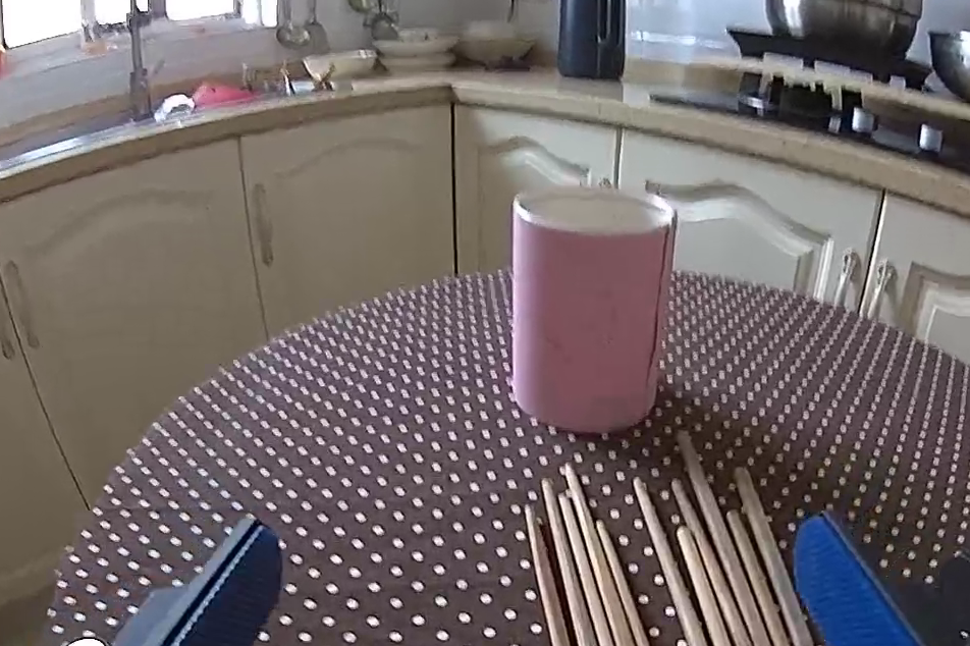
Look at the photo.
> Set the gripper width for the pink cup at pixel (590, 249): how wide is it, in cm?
7.8 centimetres.
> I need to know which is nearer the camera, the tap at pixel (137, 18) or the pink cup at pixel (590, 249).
The pink cup.
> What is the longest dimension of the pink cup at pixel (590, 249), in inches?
5.4 inches.
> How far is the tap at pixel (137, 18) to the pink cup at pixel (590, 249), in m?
1.304 metres.
